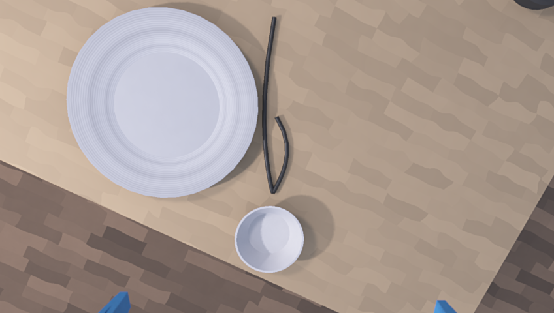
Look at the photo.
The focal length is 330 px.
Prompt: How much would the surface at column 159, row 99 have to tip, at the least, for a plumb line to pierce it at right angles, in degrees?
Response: 0

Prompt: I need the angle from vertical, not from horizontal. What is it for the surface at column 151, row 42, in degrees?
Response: 70

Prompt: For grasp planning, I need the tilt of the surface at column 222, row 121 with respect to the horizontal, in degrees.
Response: 20

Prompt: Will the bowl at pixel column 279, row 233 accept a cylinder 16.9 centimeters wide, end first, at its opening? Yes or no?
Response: No.

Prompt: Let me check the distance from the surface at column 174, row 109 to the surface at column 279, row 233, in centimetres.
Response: 20.1

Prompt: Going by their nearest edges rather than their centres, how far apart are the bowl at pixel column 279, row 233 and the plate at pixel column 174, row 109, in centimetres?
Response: 5.2

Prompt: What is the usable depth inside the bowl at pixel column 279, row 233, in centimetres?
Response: 2.2

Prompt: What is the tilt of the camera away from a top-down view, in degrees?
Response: 7

